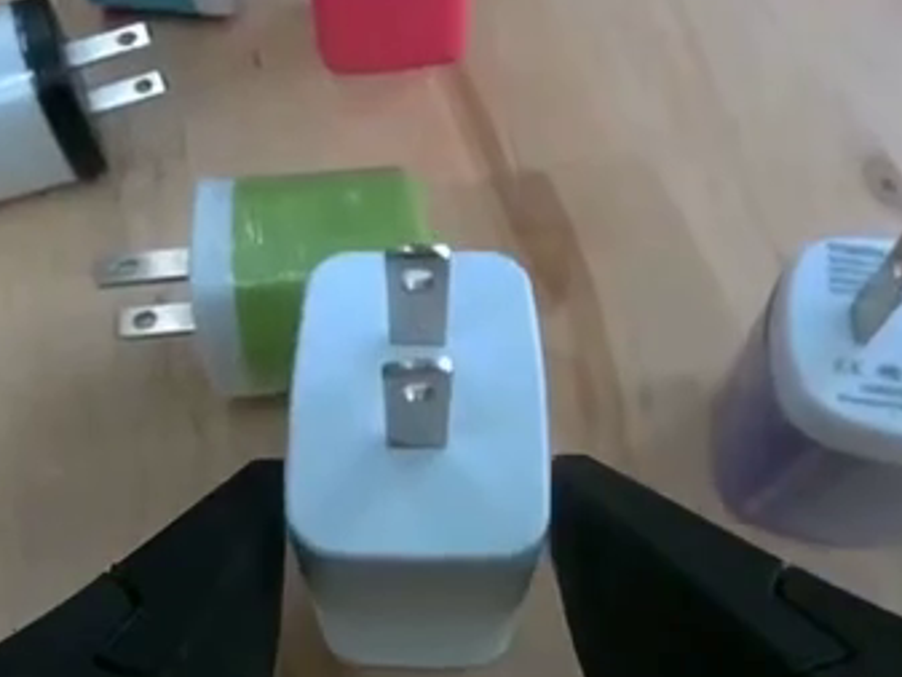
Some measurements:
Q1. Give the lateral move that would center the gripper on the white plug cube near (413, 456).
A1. left: 0.005 m

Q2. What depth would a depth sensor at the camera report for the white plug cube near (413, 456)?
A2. approx. 0.094 m

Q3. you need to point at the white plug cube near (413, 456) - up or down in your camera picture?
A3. up

